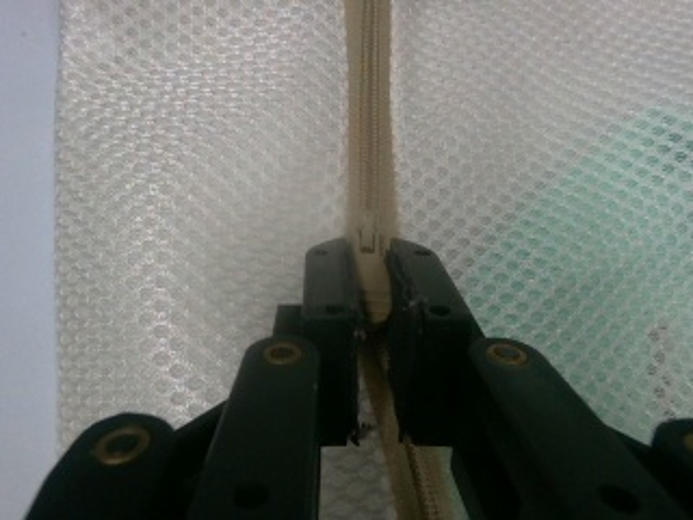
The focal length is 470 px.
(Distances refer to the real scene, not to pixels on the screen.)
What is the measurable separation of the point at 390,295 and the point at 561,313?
56 millimetres

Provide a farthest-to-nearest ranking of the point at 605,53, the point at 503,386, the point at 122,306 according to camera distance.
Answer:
the point at 605,53 → the point at 122,306 → the point at 503,386

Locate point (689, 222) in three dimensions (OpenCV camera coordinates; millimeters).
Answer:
(91, -10, 129)

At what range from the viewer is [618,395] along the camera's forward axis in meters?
0.114

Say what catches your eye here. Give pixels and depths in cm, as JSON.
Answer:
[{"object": "zipper tape", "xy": [367, 107], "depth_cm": 11.1}]

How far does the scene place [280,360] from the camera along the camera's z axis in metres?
0.068

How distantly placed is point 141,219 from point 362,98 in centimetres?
6.1

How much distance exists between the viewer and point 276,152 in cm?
12.3

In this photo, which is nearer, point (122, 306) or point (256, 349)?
point (256, 349)

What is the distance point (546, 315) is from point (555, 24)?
0.286 feet

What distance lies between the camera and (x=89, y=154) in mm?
116

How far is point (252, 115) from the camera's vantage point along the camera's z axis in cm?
12.4

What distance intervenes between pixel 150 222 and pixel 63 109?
0.129 feet

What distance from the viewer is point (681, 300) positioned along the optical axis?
0.410ft

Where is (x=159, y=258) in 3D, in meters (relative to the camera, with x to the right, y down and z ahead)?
(-0.046, 0.000, 0.112)

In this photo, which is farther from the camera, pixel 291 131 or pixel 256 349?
pixel 291 131

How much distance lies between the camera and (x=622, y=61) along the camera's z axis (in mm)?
142

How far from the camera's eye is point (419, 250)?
9.5 centimetres
